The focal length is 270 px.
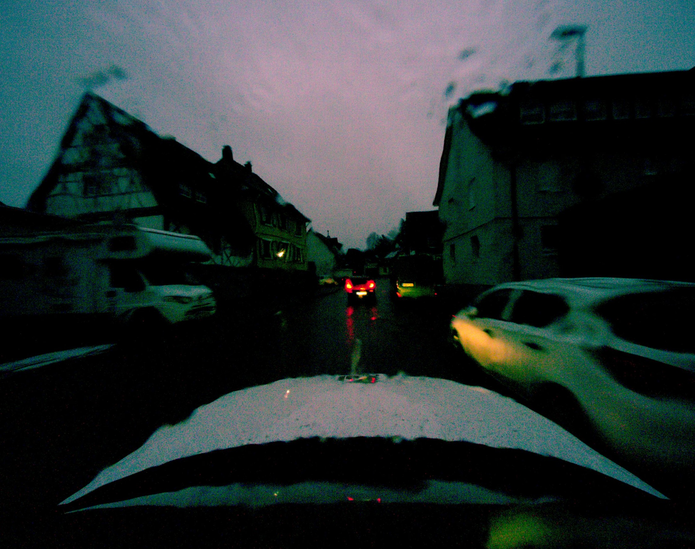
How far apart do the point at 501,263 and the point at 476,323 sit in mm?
8268

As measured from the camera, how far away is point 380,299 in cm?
1512

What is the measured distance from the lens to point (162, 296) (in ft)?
23.5

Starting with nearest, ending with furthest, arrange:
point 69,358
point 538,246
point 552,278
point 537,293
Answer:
1. point 537,293
2. point 552,278
3. point 69,358
4. point 538,246

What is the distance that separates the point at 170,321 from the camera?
716 cm

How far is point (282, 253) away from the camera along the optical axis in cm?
2525

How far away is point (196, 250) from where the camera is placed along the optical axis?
8555mm

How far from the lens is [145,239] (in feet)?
23.0

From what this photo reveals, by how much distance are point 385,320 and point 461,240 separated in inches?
331

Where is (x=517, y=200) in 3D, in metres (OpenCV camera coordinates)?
(6.83, -2.93, 10.63)

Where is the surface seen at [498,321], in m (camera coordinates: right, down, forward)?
(1.82, 0.56, 3.21)

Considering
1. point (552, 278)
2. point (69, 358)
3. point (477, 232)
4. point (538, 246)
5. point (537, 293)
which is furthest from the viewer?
point (477, 232)

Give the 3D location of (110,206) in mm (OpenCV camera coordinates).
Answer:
(-11770, -3364, 13793)

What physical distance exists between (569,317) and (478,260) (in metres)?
11.2

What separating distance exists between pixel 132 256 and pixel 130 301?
115 cm

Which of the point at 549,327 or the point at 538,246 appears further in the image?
the point at 538,246

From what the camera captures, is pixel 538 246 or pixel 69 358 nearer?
pixel 69 358

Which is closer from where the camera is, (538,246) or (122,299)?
(122,299)

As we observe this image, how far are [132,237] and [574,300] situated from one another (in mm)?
8885

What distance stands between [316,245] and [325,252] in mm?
2077

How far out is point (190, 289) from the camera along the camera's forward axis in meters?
7.84

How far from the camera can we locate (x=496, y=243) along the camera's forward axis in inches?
425

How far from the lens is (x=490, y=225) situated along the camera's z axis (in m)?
11.2
